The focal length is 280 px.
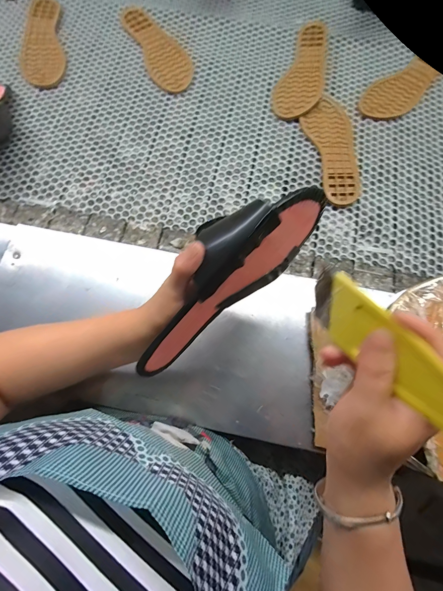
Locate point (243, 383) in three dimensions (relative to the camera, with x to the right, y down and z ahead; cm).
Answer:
(3.1, 12.5, 40.1)

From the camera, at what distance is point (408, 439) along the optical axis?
18.3 cm

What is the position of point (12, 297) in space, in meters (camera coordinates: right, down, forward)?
(-0.319, 0.003, 0.429)

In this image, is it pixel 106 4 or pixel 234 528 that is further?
pixel 106 4

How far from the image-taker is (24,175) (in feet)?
1.671

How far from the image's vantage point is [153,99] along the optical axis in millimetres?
572

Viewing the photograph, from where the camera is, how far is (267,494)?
389mm

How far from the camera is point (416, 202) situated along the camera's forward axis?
49.7 centimetres

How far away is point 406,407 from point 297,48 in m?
0.729

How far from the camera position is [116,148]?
21.18 inches

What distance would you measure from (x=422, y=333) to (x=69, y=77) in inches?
30.12

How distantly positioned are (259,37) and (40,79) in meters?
0.474

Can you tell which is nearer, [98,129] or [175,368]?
[175,368]

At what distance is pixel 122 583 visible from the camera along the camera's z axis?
0.165 m

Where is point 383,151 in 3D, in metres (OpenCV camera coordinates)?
(0.306, -0.273, 0.532)

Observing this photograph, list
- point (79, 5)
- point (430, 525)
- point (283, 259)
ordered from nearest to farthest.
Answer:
point (283, 259) → point (79, 5) → point (430, 525)

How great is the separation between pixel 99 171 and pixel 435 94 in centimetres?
68.5

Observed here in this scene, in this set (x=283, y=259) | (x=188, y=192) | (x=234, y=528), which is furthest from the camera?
(x=188, y=192)

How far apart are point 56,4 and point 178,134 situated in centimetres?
46.9

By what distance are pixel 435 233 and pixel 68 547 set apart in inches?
23.93

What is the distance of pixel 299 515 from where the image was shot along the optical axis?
40.0 cm

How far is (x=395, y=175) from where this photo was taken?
1.688ft

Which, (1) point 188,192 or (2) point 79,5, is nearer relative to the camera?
(1) point 188,192
